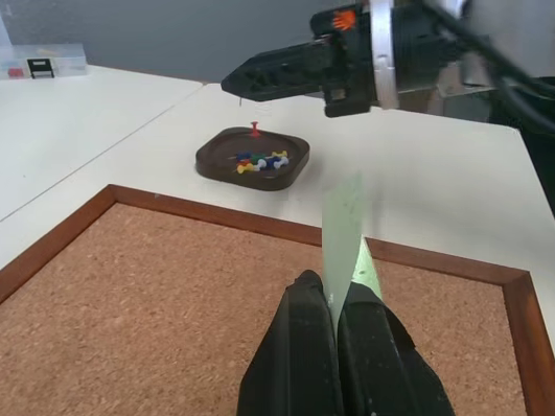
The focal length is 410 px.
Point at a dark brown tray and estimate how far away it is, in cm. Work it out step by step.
Position in the image: (215, 159)
Endpoints: (201, 148), (302, 168)
Size in the image = sqrt((302 - 201)**2 + (168 - 148)**2) = 103 px
Actual size ~ 9.3 cm
Distance = focal length * actual size / size in the image = 410 * 9.3 / 103 = 37.0 cm
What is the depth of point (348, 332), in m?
0.070
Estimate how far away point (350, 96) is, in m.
0.253
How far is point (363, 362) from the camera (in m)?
0.064
